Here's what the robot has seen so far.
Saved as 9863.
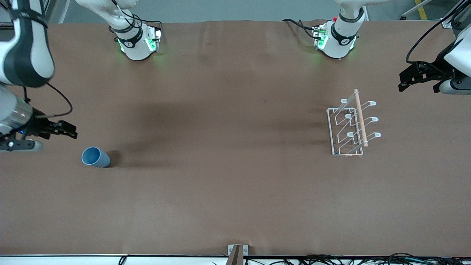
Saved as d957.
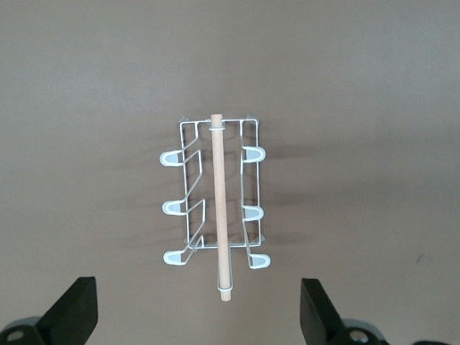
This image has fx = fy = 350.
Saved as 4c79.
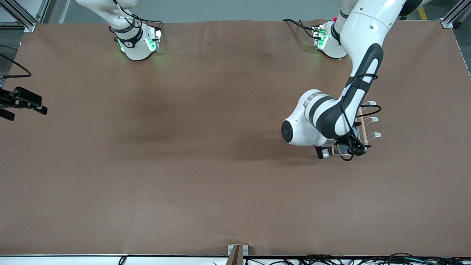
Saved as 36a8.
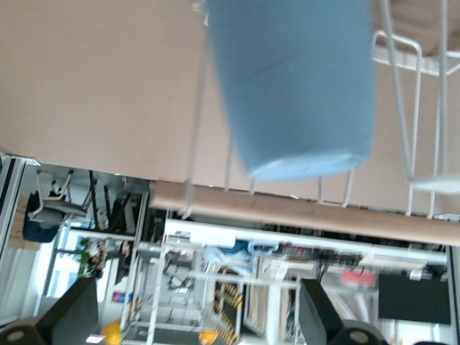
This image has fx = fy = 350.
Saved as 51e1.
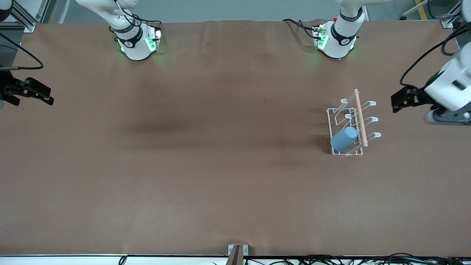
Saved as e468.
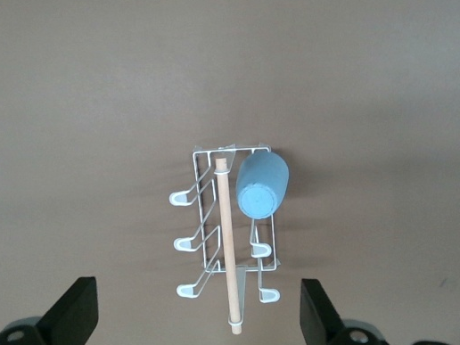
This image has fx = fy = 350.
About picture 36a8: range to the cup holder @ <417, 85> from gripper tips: 29.4 cm
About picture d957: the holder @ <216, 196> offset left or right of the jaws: Right 0.5 cm
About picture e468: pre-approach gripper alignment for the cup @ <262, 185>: Right 6.5 cm, up 1.5 cm
